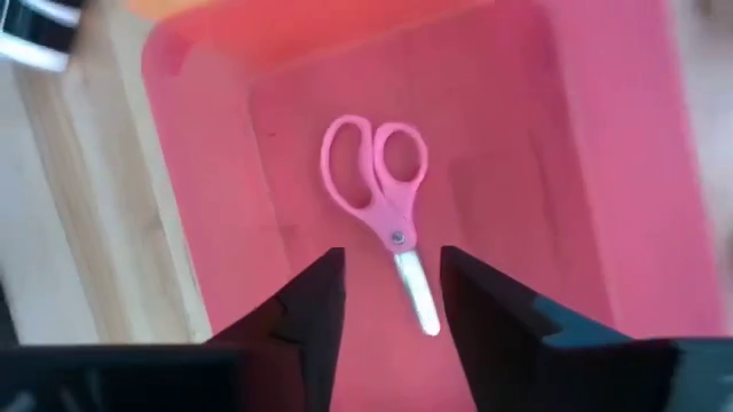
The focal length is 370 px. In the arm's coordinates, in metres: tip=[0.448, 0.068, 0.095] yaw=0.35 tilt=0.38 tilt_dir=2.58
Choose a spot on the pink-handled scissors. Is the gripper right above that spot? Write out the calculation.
Pink-handled scissors: at (385, 215)
Going straight down, the gripper lands at: (426, 228)
Error right in the image ≈ -0.021 m
Error up in the image ≈ 0.007 m
Image right, in the arm's axes = (cos(yaw), sin(yaw)) = (cos(0.35), sin(0.35)) = (0.939, 0.343)
Image up, in the arm's axes = (-sin(yaw), cos(yaw)) = (-0.343, 0.939)
Move = error right · image right + error up · image up = -0.021 · (0.939, 0.343) + 0.007 · (-0.343, 0.939) = (-0.022, -0.001) m
New position = tip + move = (0.448, 0.068) + (-0.022, -0.001) = (0.426, 0.067) m
Distance to move = √((-0.022)² + (-0.001)²) = 0.022 m
Lined up (within 0.02 m)? 0.022 ≥ 0.02, so no
